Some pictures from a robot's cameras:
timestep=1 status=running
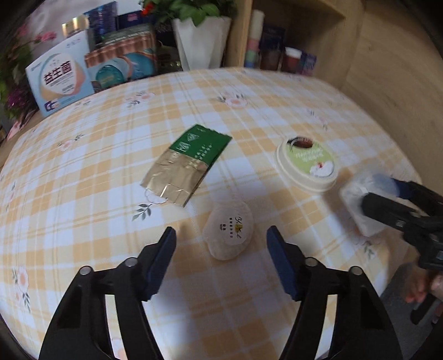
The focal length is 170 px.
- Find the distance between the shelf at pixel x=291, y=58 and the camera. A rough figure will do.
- about 46 cm
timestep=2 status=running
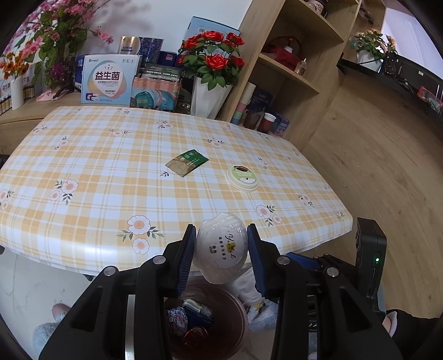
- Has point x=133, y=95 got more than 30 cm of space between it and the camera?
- yep
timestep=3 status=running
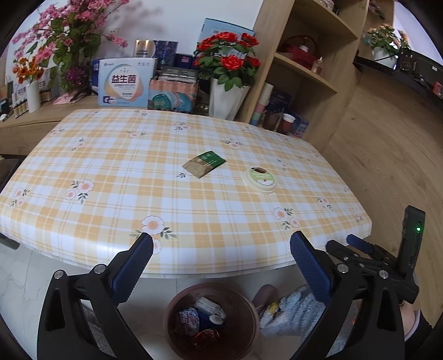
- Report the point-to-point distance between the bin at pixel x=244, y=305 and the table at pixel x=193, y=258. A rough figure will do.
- about 31 cm
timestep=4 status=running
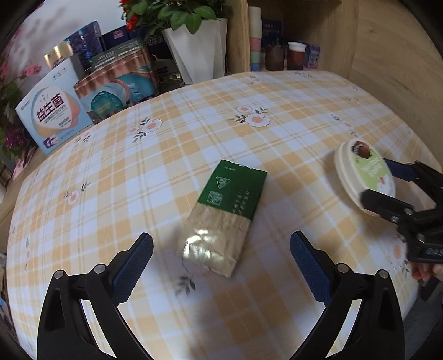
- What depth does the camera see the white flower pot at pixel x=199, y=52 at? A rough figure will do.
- about 32 cm
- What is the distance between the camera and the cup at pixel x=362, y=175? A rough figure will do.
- about 11 cm
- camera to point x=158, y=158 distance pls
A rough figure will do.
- about 21 cm
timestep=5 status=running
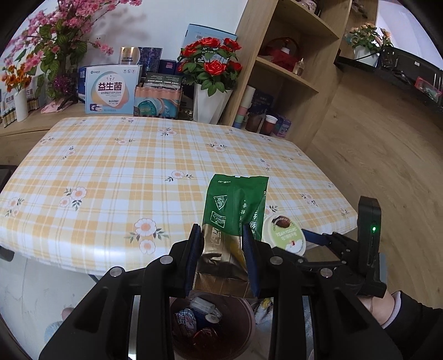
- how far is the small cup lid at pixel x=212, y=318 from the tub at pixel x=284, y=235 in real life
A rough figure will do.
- about 47 cm
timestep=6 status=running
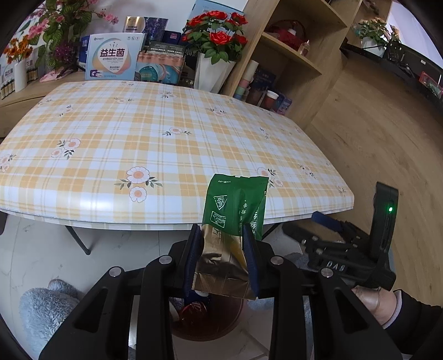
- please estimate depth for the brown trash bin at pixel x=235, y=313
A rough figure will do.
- about 36 cm
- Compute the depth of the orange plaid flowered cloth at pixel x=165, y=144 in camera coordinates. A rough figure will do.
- about 33 cm
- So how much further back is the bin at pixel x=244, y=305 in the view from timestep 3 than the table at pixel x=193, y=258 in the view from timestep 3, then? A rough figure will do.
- about 16 cm
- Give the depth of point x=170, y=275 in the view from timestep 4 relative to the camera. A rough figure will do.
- about 13 cm
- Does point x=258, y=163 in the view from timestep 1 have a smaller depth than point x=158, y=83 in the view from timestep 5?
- yep
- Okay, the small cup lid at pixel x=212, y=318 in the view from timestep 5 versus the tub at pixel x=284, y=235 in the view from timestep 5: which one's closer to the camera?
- the tub
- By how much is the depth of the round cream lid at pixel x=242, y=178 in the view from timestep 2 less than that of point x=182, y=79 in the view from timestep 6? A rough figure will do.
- 33 cm
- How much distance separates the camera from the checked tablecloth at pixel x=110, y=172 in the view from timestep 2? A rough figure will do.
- about 30 cm
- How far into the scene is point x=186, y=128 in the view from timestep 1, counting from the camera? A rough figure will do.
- about 22 cm
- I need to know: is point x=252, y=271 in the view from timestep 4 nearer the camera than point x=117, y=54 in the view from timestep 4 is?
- yep
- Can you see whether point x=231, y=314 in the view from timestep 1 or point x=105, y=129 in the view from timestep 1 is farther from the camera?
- point x=105, y=129 in the view from timestep 1
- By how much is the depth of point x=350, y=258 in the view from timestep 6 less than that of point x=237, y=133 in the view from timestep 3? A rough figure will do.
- 49 cm
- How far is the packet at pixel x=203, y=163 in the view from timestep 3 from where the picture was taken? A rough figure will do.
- about 40 cm
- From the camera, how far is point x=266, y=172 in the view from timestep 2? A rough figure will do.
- about 52 cm
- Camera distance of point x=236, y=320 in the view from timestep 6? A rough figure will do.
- about 33 cm
